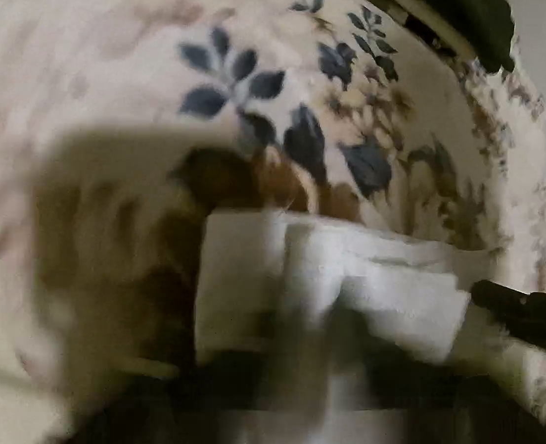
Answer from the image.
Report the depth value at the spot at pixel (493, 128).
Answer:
The depth is 346 mm.
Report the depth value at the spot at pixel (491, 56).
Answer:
The depth is 258 mm.
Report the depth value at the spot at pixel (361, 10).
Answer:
The depth is 225 mm.
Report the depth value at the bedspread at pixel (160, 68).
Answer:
The depth is 133 mm.
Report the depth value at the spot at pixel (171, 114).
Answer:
The depth is 134 mm.
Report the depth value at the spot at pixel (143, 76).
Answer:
The depth is 129 mm.
